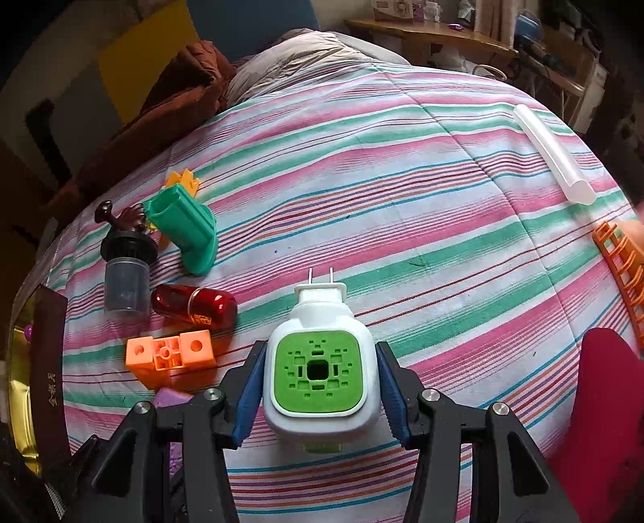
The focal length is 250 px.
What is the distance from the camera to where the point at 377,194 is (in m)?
0.177

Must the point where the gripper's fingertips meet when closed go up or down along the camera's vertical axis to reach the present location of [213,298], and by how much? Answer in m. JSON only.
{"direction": "up", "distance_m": 0.026}

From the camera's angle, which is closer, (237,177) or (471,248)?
(471,248)

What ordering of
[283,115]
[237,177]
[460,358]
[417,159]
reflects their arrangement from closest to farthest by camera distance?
[460,358], [417,159], [237,177], [283,115]

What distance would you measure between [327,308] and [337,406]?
4.4 centimetres

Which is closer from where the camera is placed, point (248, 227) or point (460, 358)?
point (460, 358)

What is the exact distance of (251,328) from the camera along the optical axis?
0.151m

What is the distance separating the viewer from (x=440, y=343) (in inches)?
4.96

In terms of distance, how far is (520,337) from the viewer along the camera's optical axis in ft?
0.373

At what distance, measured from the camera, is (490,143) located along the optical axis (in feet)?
0.598

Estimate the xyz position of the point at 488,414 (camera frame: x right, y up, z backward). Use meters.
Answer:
(0.057, -0.046, -0.061)

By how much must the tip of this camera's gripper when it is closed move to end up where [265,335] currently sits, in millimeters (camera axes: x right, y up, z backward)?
(-35, 3, -18)

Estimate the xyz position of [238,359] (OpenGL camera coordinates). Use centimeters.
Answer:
(-5.2, -4.9, -14.4)

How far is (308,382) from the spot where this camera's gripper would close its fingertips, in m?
0.040

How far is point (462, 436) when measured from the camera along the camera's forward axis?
0.198 feet

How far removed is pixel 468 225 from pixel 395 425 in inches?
5.75

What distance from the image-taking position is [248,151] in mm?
230

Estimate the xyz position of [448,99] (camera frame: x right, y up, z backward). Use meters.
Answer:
(0.166, 0.236, -0.223)

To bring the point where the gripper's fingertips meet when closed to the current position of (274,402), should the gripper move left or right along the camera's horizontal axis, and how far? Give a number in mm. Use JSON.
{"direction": "left", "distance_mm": 19}

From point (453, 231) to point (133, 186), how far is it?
0.391 m

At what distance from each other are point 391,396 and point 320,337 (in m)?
0.038

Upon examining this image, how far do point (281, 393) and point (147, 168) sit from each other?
370mm

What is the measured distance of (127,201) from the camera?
0.251 metres

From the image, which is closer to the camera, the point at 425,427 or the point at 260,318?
the point at 425,427

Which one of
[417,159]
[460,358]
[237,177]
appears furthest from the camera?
[237,177]

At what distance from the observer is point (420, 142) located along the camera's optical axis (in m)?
0.195

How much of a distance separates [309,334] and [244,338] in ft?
0.216
